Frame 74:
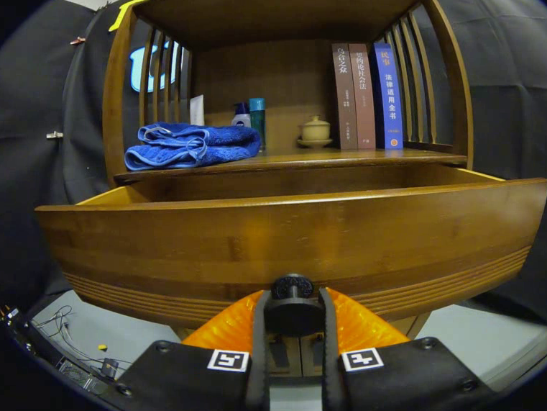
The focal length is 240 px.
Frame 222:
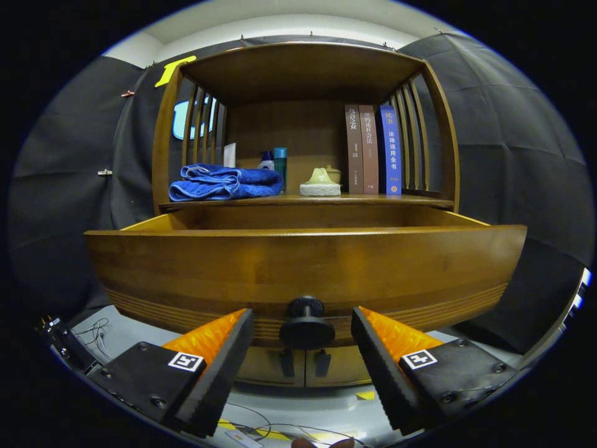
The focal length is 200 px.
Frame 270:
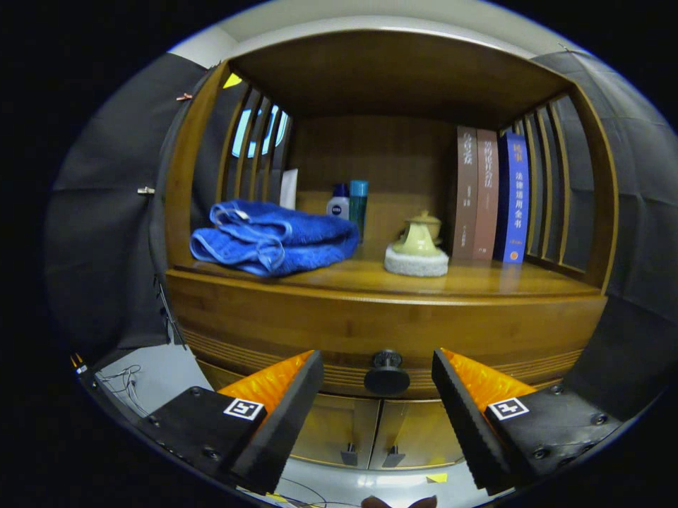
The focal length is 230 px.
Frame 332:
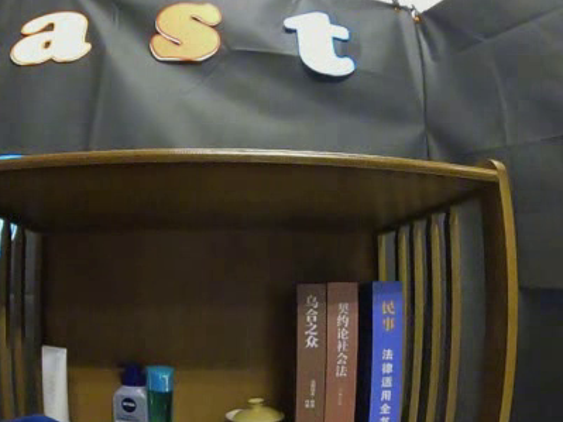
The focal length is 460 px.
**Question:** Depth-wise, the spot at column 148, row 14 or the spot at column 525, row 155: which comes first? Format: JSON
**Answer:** {"estimate": "spot at column 525, row 155"}

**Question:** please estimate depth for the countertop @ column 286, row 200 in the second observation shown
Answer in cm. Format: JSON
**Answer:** {"estimate_cm": 30.7}

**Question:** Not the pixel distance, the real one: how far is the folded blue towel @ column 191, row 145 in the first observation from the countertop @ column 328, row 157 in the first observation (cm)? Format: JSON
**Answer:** {"estimate_cm": 18.4}

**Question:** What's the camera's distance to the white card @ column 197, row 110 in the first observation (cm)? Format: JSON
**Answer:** {"estimate_cm": 50.0}

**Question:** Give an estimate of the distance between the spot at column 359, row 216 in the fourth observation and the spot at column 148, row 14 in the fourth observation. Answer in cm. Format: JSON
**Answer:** {"estimate_cm": 112.6}

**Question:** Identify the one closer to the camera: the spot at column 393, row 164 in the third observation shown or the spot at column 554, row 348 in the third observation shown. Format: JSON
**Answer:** {"estimate": "spot at column 554, row 348 in the third observation shown"}

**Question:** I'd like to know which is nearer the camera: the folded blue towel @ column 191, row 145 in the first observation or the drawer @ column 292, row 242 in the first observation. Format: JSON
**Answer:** {"estimate": "drawer"}

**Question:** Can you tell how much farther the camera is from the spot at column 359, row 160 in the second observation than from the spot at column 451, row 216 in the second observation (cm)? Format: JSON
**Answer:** {"estimate_cm": 20.3}

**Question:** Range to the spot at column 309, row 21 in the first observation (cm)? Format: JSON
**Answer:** {"estimate_cm": 38.7}

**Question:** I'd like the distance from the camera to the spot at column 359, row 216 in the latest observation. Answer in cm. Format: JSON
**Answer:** {"estimate_cm": 62.7}

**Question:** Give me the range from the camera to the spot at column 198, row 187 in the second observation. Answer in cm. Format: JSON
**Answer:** {"estimate_cm": 31.6}

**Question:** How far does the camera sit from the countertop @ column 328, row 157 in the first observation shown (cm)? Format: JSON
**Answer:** {"estimate_cm": 29.1}

